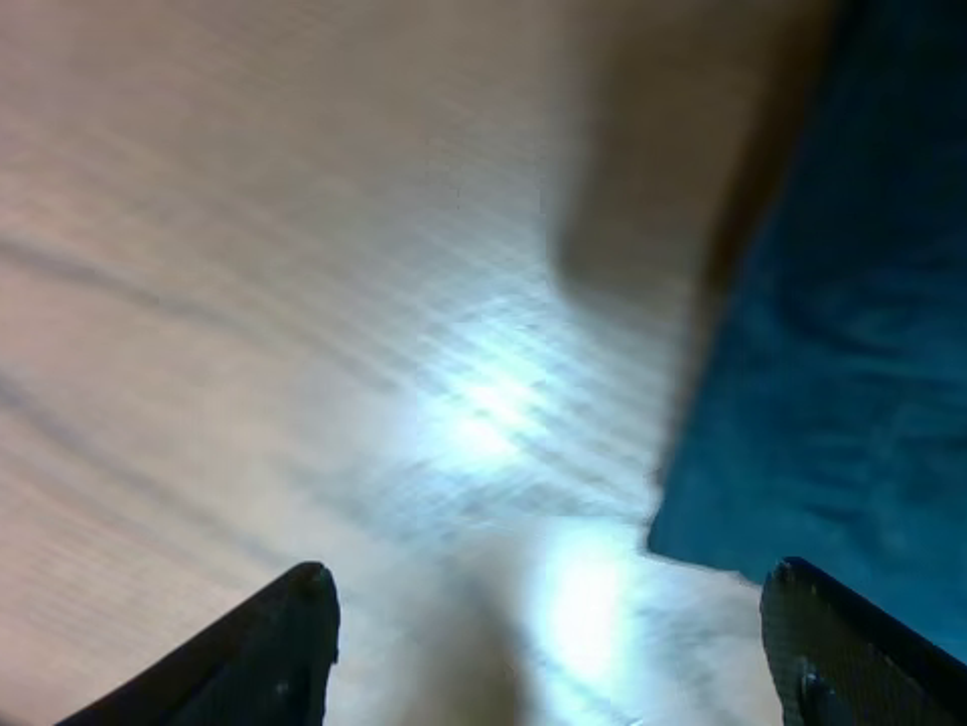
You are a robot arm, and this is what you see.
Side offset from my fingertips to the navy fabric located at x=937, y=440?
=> 10.0 cm right
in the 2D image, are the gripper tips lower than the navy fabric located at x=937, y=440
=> yes
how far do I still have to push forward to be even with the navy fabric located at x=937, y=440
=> 7.1 cm
